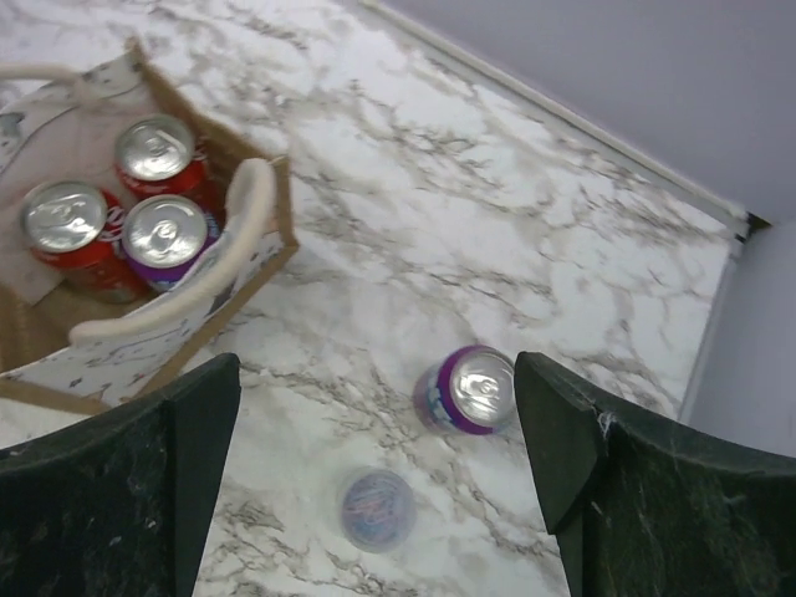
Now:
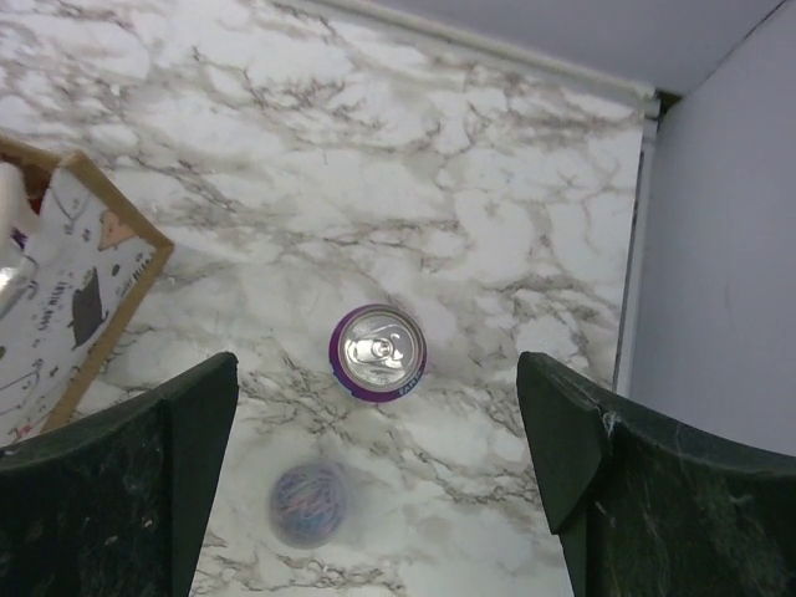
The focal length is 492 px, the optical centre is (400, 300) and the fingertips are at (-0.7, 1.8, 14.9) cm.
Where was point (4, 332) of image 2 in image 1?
[177, 287]
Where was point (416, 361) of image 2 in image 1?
[514, 407]
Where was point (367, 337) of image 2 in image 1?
[478, 374]
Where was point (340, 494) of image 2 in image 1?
[400, 509]
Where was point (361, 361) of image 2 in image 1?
[467, 393]
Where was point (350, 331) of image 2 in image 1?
[464, 365]
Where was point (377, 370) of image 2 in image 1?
[480, 406]
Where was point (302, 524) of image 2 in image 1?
[363, 528]
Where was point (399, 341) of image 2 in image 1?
[503, 385]
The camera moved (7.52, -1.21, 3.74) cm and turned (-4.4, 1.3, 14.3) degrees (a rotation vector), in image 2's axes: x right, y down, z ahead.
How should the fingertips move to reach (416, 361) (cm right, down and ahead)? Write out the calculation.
Match in image 1: (514, 407)
Lens distortion: small
With the camera's turn undone = (514, 407) rotated by (4.4, -1.3, -14.3) degrees = (519, 339)
Shift in x = 519 - 416 = 103 px
Pixels from centre = 519 - 400 = 119 px
Depth = (focal length · move right - pixels from centre · move ahead) / shift = (492 · 7.52 - 119 · 3.74) / 103 = (3699.84 - 445.06) / 103 = 3254.78 / 103 = 31.6 cm
Right of the camera = (x - centre x) · depth / focal length = (416 - 400) · 31.6 / 492 = 1.0 cm
Down from the camera = (y - centre y) · depth / focal length = (361 - 300) · 31.6 / 492 = 3.9 cm
Offset = (right, down, depth) - fingertips = (1.0, 3.9, 31.6) - (-0.7, 1.8, 14.9) = (1.7, 2.1, 16.7) cm
If I closed now, would that point be between the fingertips? no
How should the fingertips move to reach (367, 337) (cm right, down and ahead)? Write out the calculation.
Match in image 1: (478, 374)
Lens distortion: small
With the camera's turn undone = (478, 374) rotated by (4.4, -1.3, -14.3) degrees = (477, 316)
Shift in x = 477 - 367 = 110 px
Pixels from centre = 477 - 400 = 77 px
Depth = (focal length · move right - pixels from centre · move ahead) / shift = (492 · 7.52 - 77 · 3.74) / 110 = (3699.84 - 287.98) / 110 = 3411.86 / 110 = 31.0 cm
Right of the camera = (x - centre x) · depth / focal length = (367 - 400) · 31.0 / 492 = -2.1 cm
Down from the camera = (y - centre y) · depth / focal length = (337 - 300) · 31.0 / 492 = 2.3 cm
Offset = (right, down, depth) - fingertips = (-2.1, 2.3, 31.0) - (-0.7, 1.8, 14.9) = (-1.4, 0.5, 16.1) cm
If I closed now, would that point be between the fingertips? no
